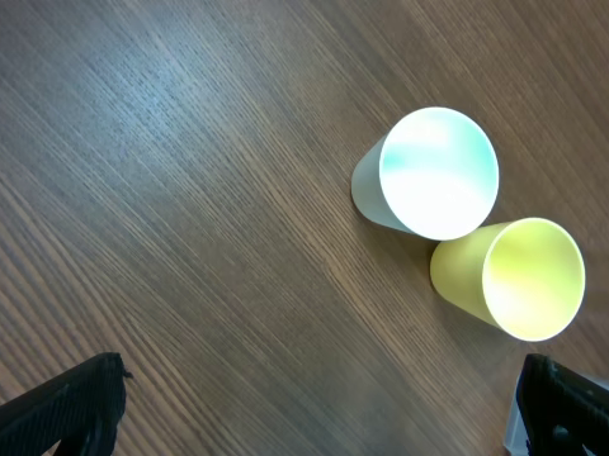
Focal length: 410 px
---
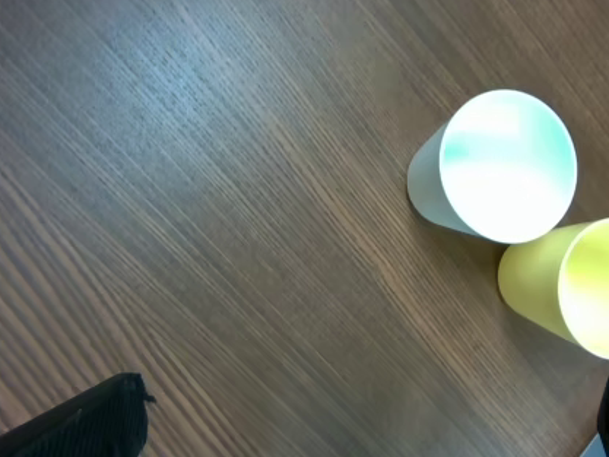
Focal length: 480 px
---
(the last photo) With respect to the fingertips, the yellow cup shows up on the right side of the frame.
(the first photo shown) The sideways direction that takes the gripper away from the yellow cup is left.
